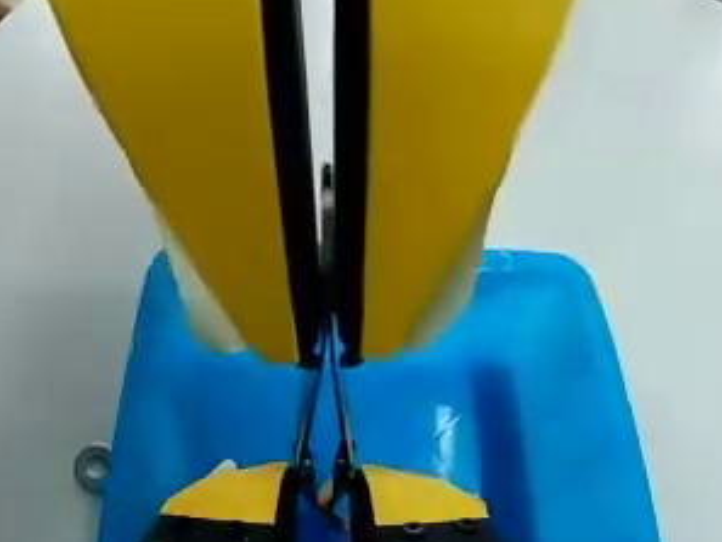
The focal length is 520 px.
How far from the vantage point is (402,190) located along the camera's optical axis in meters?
0.05

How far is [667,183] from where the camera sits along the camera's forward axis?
25.8cm

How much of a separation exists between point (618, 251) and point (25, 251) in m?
0.26

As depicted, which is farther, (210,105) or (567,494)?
(567,494)

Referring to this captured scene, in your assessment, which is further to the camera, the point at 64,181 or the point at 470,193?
the point at 64,181

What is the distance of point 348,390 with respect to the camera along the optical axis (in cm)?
16.3

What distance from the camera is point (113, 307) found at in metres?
0.17

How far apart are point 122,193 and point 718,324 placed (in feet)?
0.92

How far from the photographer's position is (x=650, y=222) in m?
0.23

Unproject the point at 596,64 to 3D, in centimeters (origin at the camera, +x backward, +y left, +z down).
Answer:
(-33.9, -18.2, -15.3)

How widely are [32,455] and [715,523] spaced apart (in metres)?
0.24

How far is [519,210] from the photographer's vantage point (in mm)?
228

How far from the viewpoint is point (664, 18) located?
17.91 inches

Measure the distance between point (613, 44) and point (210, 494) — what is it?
1.444 ft

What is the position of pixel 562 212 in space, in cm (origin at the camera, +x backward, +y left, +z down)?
(-23.1, -9.7, -2.7)

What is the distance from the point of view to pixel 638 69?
0.35 m

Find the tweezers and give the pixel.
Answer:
(339, 377)

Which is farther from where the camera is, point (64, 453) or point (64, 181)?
point (64, 181)
